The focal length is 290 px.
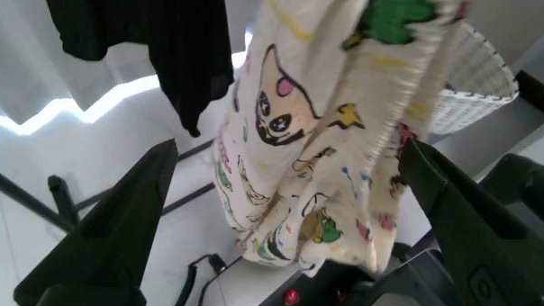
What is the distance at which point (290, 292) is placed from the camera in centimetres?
51.8

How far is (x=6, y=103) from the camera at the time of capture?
0.782 meters

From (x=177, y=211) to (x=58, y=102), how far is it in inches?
20.07

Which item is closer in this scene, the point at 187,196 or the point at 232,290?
the point at 232,290

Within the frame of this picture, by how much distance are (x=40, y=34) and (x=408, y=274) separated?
0.951 metres

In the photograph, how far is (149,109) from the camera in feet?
3.246

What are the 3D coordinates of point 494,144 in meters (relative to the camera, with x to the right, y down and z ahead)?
(0.865, -0.033, 1.135)

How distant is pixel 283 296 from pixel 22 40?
2.863 feet

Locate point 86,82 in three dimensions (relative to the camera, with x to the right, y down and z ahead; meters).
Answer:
(-0.563, -0.215, 0.863)

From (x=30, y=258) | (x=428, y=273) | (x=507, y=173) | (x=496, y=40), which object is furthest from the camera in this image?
(x=496, y=40)

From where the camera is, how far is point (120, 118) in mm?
952

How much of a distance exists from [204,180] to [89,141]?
386 mm

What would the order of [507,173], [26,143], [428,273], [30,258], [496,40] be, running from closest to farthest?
[428,273] → [507,173] → [30,258] → [26,143] → [496,40]

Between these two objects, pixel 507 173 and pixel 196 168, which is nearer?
pixel 507 173

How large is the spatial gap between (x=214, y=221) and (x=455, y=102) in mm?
674

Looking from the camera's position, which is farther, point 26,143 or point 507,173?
point 26,143

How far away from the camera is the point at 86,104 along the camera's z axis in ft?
2.951

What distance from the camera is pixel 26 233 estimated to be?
0.732 m

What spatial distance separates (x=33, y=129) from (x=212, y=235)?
64.7cm

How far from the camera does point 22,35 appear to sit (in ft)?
2.319

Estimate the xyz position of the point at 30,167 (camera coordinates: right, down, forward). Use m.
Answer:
(-0.710, 0.044, 0.823)

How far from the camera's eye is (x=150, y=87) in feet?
3.326

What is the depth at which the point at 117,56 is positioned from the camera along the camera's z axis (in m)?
0.875
